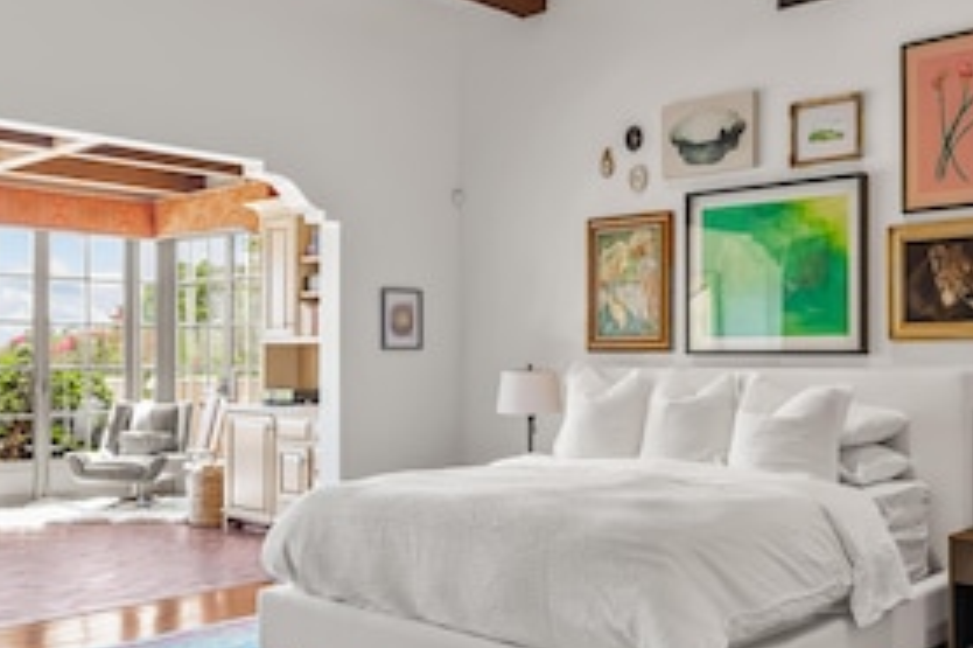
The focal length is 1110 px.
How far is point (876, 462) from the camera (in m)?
4.457
